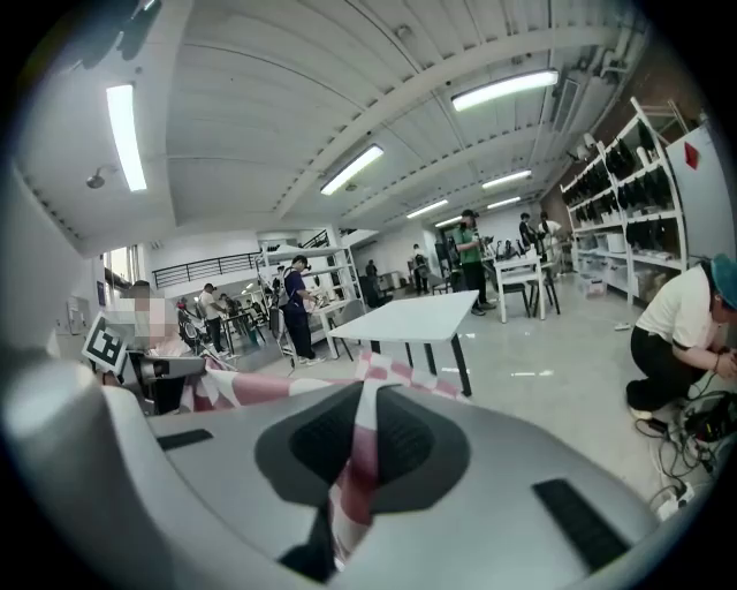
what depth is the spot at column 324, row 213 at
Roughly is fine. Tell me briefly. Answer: Approximately 14 ft.
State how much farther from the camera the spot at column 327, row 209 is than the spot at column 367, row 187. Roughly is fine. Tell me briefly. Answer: 3 ft behind.
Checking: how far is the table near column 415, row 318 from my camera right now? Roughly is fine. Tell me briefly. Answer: Its depth is about 3 ft.
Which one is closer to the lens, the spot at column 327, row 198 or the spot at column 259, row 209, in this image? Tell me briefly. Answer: The spot at column 259, row 209.
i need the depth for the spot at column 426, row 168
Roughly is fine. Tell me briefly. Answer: About 10 ft.
